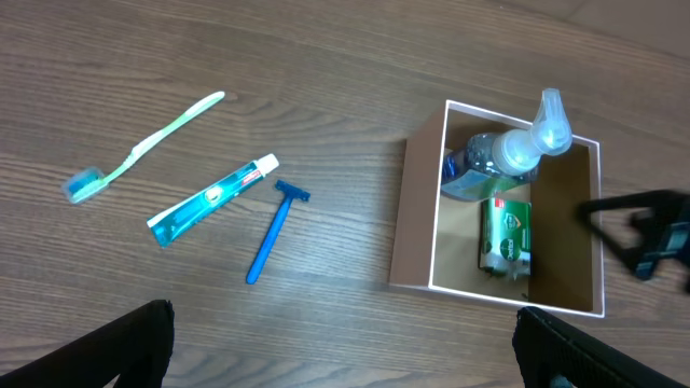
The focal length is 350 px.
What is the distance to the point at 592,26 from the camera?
564 millimetres

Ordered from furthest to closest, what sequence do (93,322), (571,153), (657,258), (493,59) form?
1. (493,59)
2. (571,153)
3. (93,322)
4. (657,258)

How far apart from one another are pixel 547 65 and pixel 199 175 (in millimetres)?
518

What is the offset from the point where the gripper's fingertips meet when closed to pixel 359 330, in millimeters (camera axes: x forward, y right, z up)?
(285, 15, -114)

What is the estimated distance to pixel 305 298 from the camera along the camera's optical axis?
0.376m

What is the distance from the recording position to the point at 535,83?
0.514 meters

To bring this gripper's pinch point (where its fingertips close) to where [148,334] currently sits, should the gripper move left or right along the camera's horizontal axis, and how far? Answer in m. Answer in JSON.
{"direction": "left", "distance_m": 0.047}

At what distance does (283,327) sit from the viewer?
14.37 inches

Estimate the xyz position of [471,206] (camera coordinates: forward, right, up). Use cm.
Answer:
(44.4, 15.9, -1.4)

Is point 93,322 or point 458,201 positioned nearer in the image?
point 93,322

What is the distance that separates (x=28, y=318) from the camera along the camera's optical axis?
0.320m

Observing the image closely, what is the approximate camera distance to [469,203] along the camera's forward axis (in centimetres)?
44.5

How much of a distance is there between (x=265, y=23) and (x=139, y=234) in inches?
11.56

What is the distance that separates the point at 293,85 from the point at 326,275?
23.1 cm

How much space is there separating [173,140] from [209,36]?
0.140 metres

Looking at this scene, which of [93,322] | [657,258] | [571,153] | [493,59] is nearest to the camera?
[657,258]

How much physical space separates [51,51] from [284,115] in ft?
0.848

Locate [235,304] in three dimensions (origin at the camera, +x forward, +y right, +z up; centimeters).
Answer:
(36.0, -11.4, -11.3)

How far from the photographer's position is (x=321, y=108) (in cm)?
43.1

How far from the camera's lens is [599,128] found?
0.521 metres

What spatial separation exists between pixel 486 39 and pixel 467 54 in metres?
0.046

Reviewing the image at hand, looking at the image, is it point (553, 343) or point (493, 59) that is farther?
point (493, 59)

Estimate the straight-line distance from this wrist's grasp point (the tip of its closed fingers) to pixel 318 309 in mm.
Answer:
297

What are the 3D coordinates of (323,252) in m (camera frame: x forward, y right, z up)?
(0.391, -0.025, -0.064)

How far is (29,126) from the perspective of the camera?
1.167 feet

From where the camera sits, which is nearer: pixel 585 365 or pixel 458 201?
pixel 585 365

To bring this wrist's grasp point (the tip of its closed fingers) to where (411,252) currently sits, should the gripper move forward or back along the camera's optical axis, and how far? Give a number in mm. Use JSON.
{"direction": "forward", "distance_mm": 259}
